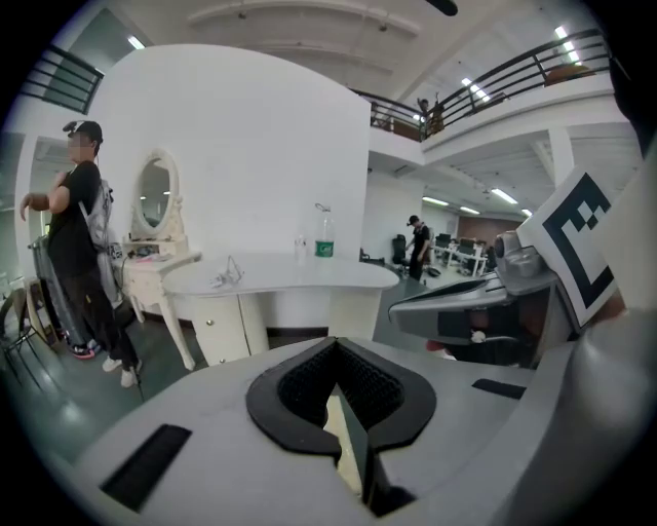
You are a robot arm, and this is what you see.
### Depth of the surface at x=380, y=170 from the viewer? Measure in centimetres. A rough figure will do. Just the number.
336

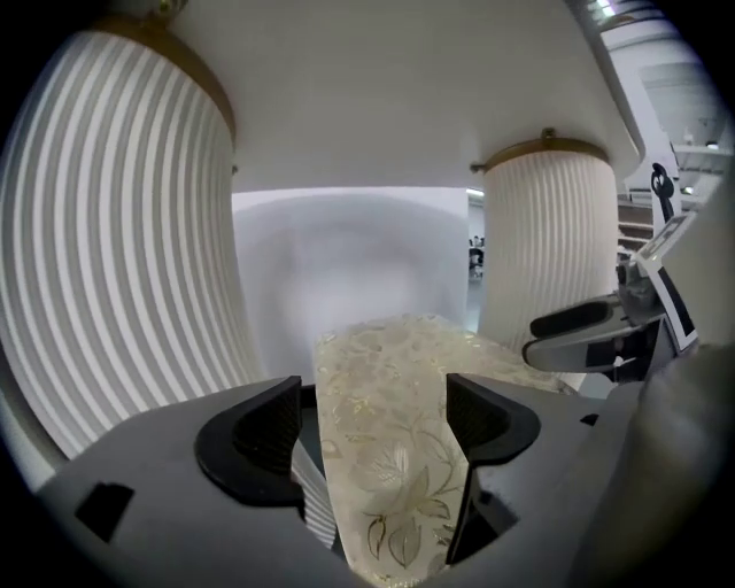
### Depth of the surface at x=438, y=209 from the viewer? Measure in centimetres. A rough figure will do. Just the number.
58

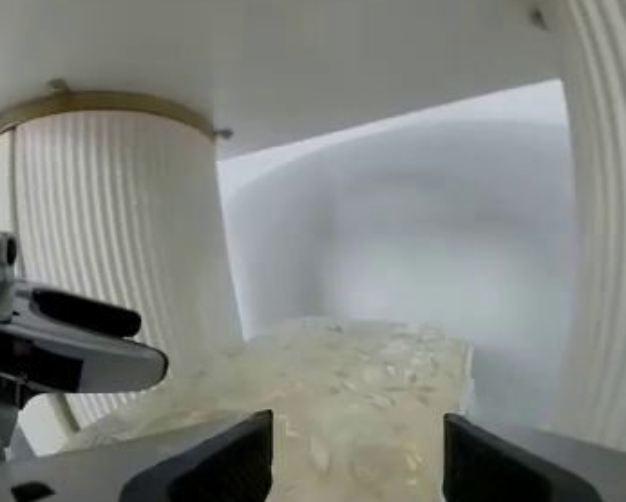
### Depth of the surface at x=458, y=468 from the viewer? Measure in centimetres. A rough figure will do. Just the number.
7

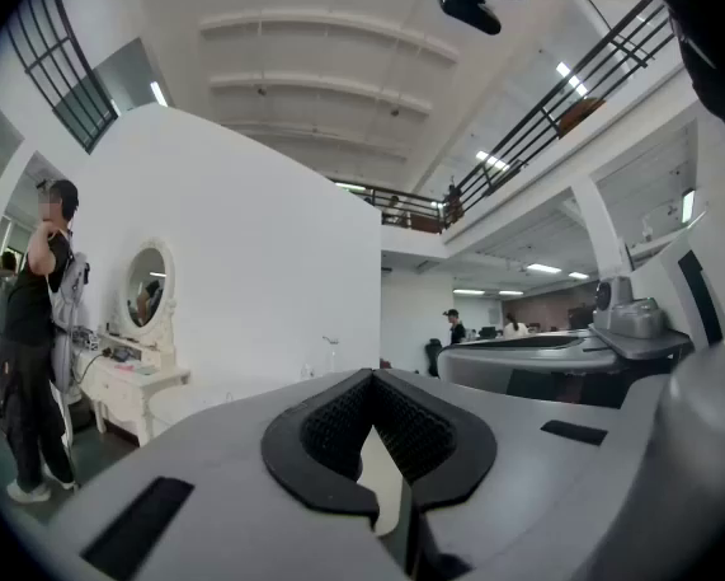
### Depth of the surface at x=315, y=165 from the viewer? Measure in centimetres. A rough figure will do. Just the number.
469

